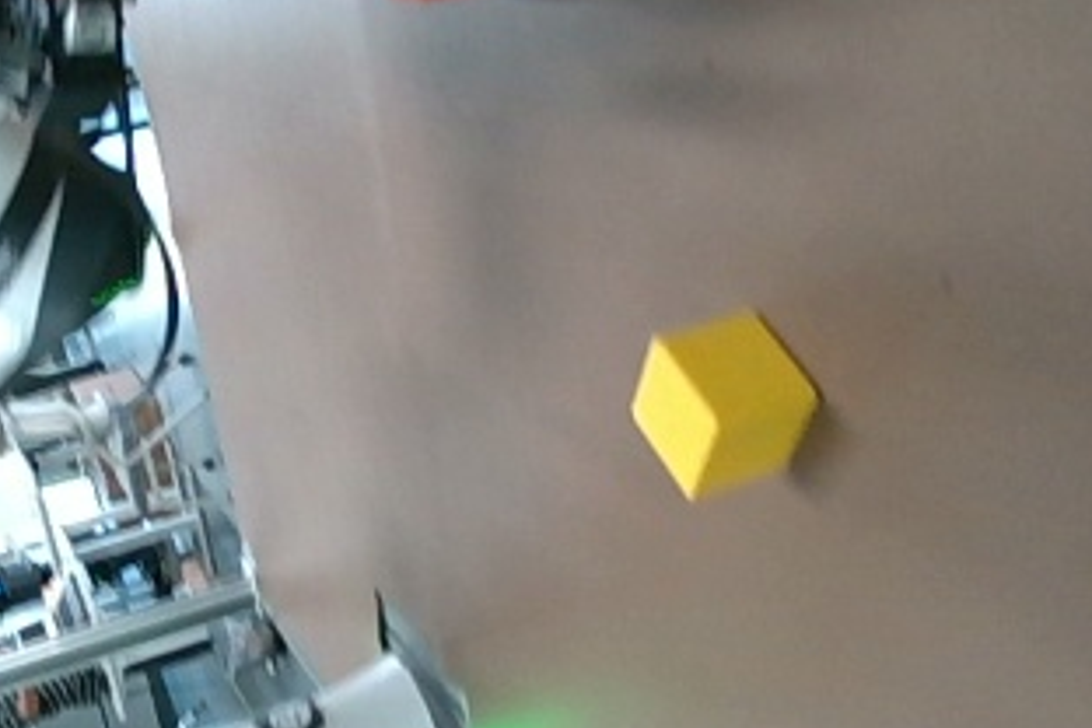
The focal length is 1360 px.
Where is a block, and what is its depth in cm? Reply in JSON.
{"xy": [729, 404], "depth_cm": 52.8}
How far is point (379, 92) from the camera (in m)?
0.888
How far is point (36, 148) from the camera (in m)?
0.543
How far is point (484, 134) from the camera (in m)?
0.759
